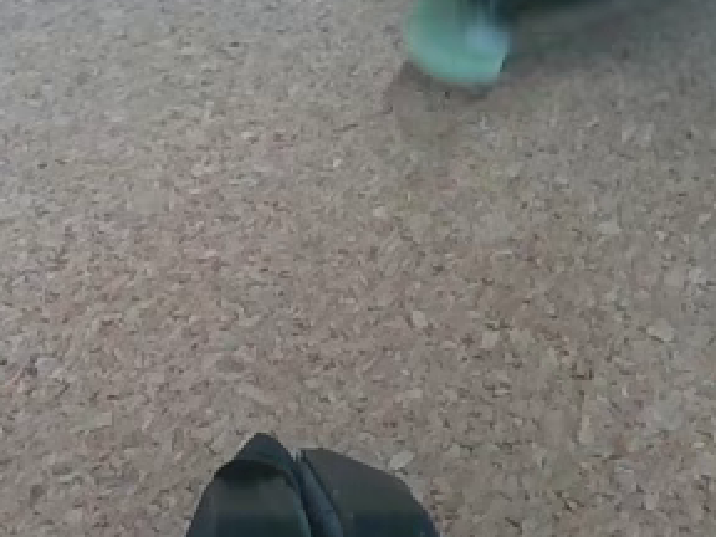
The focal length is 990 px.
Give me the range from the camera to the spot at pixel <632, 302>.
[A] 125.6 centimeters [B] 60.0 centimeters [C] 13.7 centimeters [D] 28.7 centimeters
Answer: [C]
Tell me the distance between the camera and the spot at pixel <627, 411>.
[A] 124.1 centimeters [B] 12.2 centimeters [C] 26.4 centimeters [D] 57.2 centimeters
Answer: [B]
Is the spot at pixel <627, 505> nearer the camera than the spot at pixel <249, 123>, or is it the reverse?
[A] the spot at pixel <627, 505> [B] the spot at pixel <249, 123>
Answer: [A]
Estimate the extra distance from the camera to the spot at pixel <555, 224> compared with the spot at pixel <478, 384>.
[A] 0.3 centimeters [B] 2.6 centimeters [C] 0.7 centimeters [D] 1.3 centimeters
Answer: [B]
